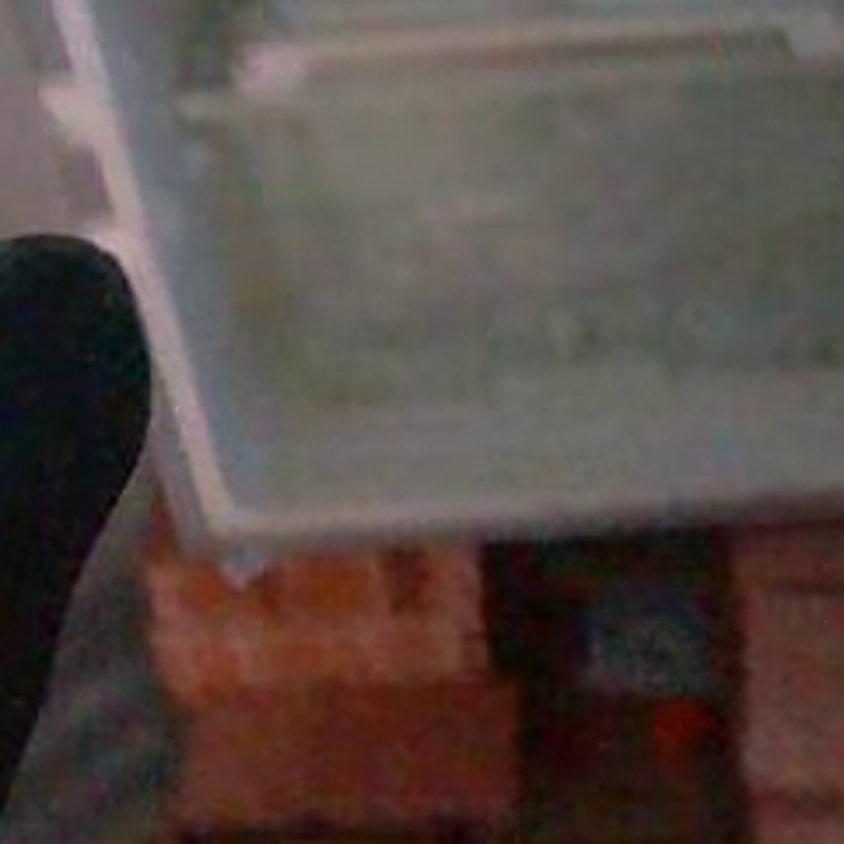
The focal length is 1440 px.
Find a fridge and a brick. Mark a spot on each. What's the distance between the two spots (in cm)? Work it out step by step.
Fridge: at (583, 89), depth ≈ 74.0 cm
Brick: at (271, 765), depth ≈ 86.7 cm
Gap in the image plane ≈ 43.3 cm
Depth gap = 86.7 - 74.0 = 12.7 cm
Total distance = √(gap in the image plane² + depth gap²) = √(43.3² + 12.7²) = 45.1 cm
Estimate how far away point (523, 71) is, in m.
0.723
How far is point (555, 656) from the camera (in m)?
0.971
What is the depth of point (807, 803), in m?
0.754
